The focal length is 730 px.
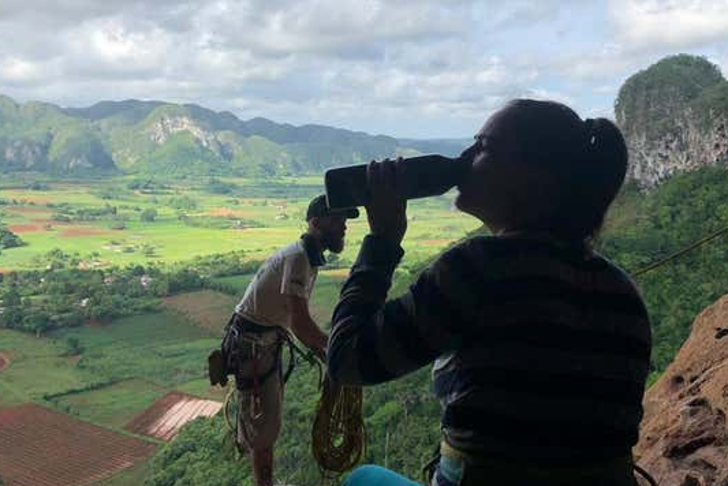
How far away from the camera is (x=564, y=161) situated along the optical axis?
5.87 feet

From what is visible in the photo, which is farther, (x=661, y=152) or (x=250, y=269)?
(x=250, y=269)

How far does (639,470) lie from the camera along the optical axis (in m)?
1.97

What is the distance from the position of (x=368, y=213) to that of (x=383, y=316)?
0.36 meters

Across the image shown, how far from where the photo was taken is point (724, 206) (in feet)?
97.6

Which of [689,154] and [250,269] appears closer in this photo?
[689,154]

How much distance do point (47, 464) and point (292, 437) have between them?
1470 cm

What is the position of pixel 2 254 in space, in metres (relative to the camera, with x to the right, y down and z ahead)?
(-39.29, 1.26, 77.42)

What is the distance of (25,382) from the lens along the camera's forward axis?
1569 inches

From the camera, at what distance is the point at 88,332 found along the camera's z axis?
51067 mm

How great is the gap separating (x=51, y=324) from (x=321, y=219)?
51.8m

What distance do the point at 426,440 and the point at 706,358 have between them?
31.3 ft

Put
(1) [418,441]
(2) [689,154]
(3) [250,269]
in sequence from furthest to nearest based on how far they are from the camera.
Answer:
(3) [250,269], (2) [689,154], (1) [418,441]

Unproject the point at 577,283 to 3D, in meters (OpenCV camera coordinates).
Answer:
(0.50, 0.09, 1.72)

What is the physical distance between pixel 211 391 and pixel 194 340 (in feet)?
23.5

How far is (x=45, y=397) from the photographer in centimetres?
3715

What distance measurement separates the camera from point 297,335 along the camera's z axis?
458 centimetres

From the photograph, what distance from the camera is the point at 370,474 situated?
2.55m

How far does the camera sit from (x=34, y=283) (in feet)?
205

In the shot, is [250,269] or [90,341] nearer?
[90,341]

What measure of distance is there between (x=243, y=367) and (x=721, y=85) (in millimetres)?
36926

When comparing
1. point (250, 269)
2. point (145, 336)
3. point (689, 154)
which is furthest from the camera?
point (250, 269)

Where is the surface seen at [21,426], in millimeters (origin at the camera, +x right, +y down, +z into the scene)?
(-15905, 8516, 33333)
